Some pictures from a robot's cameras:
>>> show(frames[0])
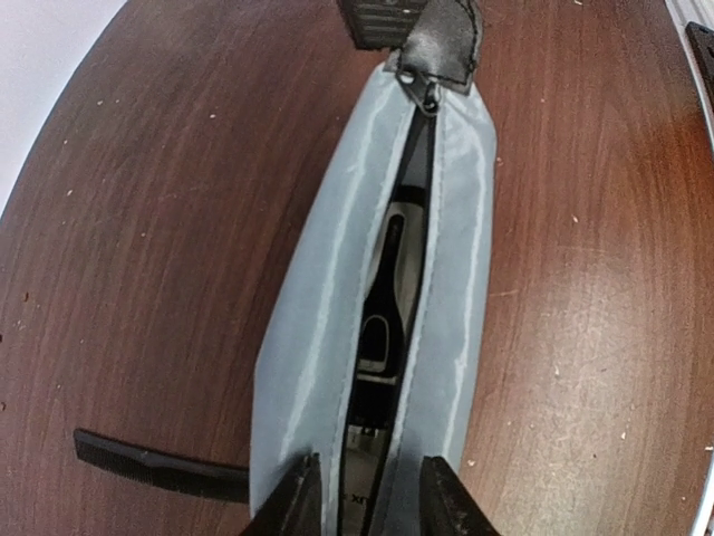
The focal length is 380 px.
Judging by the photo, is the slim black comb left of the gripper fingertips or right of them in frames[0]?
Left
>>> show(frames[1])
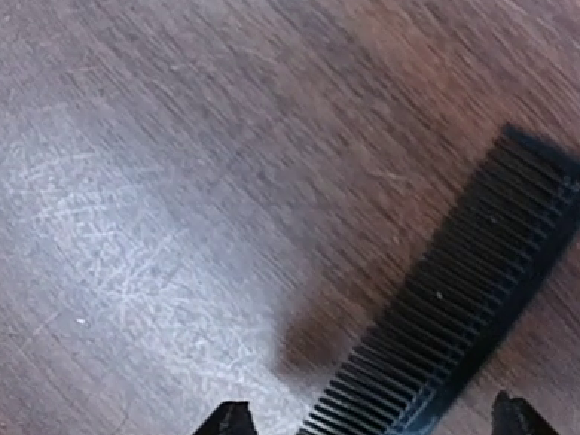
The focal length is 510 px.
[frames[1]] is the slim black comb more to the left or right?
Right
